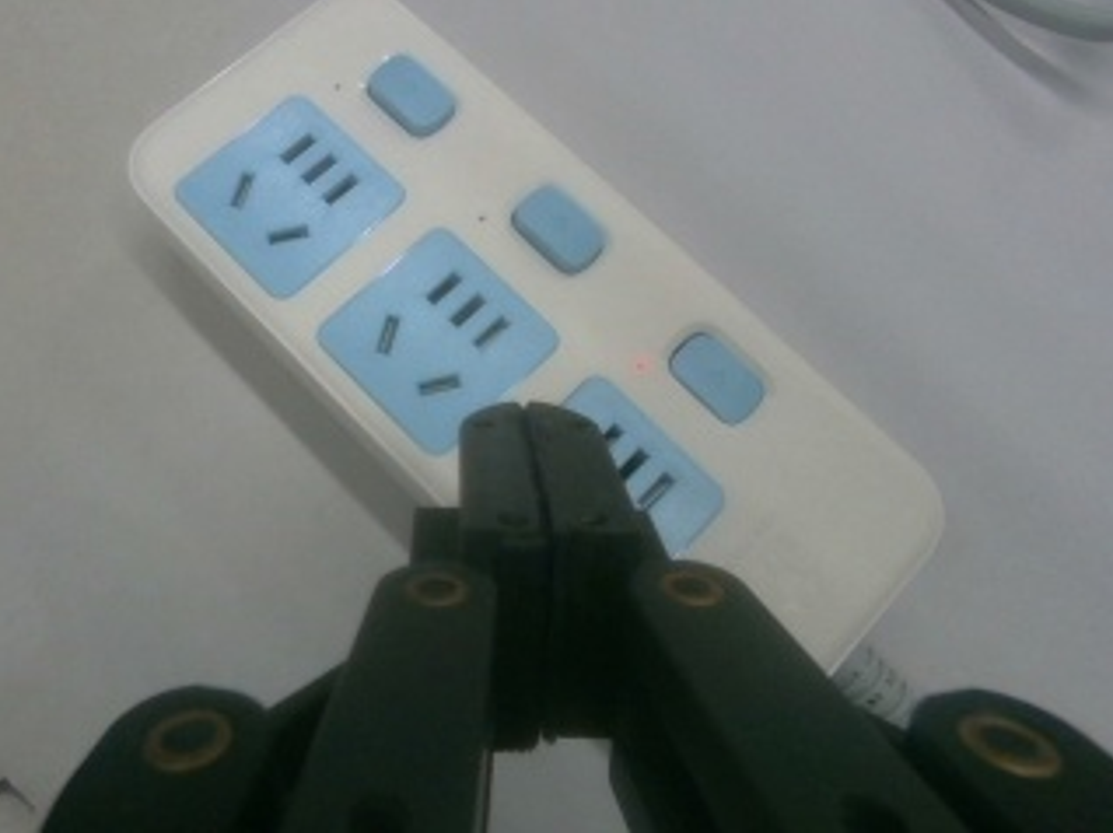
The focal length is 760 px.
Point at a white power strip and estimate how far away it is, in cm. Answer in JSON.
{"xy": [537, 327], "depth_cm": 14.5}
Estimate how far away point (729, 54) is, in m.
0.197
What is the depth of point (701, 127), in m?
0.192
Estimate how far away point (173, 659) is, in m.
0.156
